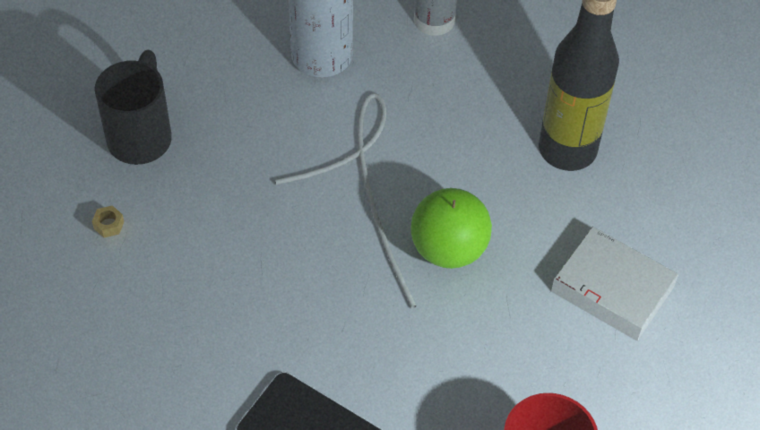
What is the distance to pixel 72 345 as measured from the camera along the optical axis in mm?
1329

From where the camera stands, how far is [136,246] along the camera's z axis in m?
1.390

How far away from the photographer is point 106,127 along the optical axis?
141.2 centimetres

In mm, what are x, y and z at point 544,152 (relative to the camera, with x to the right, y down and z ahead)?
(164, -62, 1450)

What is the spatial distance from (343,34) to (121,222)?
291 millimetres

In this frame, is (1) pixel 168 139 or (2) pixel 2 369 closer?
(2) pixel 2 369

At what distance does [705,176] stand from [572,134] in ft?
0.500

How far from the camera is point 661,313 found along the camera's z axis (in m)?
1.360

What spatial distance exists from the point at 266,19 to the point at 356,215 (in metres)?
0.270

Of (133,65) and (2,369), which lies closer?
(2,369)

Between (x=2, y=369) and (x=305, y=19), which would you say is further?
(x=305, y=19)

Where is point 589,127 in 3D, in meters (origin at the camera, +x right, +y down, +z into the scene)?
(0.200, -0.084, 1.393)

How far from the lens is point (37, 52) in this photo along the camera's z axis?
1.523 meters

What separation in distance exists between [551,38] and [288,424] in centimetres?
52.9

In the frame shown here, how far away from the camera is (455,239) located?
1.331 metres

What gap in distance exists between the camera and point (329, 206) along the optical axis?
1.420 metres

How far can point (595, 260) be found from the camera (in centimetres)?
136.1
